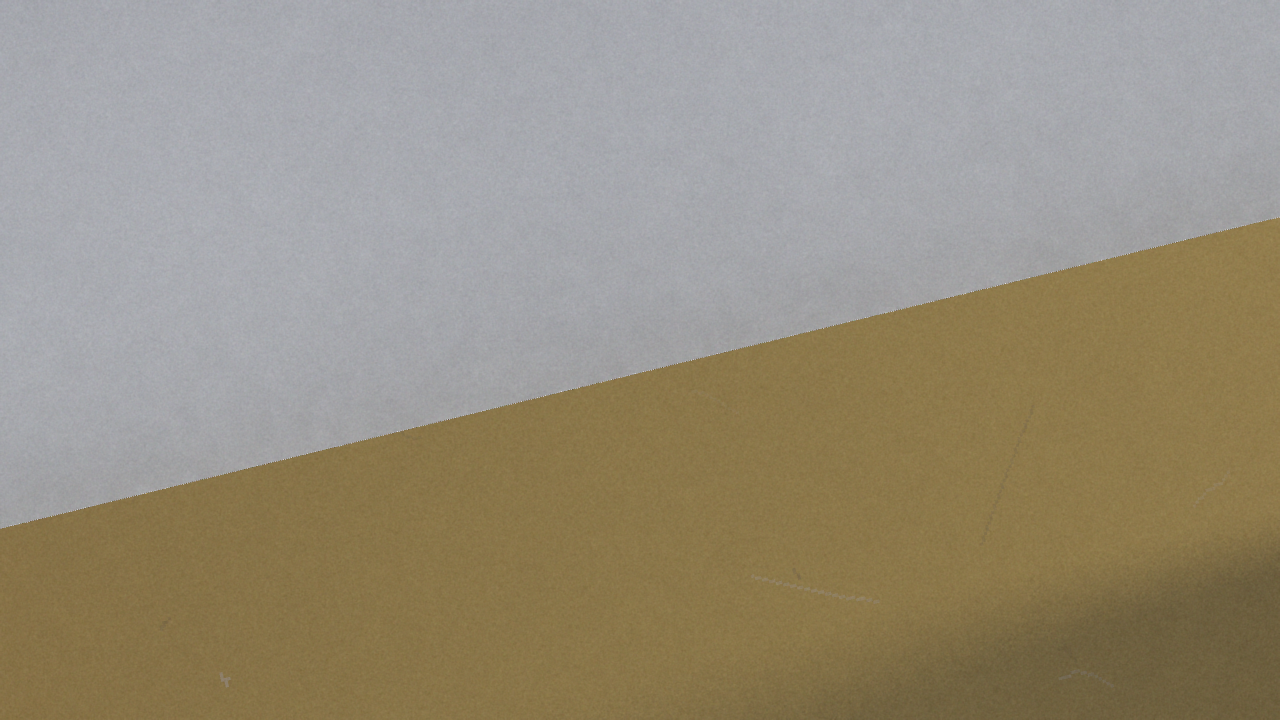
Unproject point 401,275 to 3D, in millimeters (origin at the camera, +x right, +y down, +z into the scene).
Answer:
(-26, -9, 497)

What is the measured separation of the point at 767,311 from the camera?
19.78 inches

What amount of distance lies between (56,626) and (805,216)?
0.591 metres

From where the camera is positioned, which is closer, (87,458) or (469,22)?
(469,22)

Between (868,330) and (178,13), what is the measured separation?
0.582 metres

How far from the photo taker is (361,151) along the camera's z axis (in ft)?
1.613

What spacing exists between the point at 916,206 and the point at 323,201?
0.207 ft

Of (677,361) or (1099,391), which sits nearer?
(677,361)

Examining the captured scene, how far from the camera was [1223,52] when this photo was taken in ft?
1.540

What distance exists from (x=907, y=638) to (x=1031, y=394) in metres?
0.064

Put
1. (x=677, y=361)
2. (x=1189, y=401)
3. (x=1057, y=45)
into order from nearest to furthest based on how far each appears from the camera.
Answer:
(x=1057, y=45) → (x=677, y=361) → (x=1189, y=401)

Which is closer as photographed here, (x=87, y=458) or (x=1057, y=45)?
(x=1057, y=45)

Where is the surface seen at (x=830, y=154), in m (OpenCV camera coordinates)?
(0.020, -0.021, 0.482)

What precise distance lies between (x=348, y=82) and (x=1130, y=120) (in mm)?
82

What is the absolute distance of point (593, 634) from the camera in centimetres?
105.3

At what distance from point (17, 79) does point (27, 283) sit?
0.073 ft

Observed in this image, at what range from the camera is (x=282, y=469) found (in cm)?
106.3

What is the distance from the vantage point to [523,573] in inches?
41.61

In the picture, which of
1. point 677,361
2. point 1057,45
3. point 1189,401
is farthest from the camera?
point 1189,401

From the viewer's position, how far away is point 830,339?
1.070m

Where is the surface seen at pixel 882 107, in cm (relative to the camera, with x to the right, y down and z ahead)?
(2.5, -2.6, 47.8)

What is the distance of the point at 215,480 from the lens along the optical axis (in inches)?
41.83

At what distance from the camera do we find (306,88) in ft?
1.612
